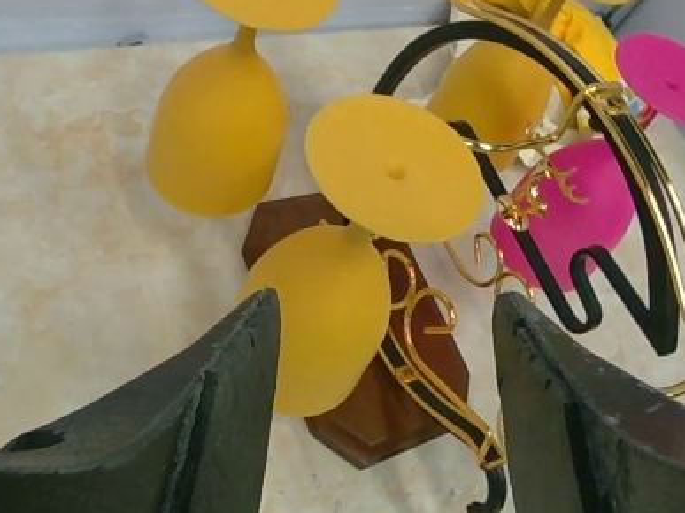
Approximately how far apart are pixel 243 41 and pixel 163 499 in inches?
12.40

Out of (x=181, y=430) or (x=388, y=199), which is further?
(x=388, y=199)

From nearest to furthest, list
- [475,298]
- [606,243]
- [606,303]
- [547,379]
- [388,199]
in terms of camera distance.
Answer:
[547,379], [388,199], [606,243], [475,298], [606,303]

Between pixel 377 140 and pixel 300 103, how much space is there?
37.2cm

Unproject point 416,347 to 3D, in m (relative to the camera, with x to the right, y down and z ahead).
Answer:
(0.057, 0.069, 0.529)

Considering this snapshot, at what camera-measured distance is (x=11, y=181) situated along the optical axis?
0.50 m

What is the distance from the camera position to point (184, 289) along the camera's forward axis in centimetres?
50.9

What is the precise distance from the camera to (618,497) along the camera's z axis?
68mm

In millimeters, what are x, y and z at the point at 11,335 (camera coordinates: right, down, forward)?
(-211, 50, 456)

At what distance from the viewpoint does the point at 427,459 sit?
1.673 feet

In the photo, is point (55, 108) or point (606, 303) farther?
point (606, 303)

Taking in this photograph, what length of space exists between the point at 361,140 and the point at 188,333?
270mm

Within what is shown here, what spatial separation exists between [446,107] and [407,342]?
18.0 centimetres

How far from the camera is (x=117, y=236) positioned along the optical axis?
20.12 inches

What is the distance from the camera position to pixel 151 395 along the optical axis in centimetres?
9.3

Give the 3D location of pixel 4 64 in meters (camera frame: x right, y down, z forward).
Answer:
(-0.263, -0.150, 0.544)

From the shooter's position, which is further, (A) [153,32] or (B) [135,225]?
(A) [153,32]

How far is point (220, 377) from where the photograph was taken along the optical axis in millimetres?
100

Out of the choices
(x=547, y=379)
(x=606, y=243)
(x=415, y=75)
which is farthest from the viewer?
(x=415, y=75)

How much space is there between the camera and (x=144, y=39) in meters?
0.61

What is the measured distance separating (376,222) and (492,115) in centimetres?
27.3

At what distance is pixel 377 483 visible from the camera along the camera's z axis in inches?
19.27

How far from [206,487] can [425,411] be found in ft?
1.30
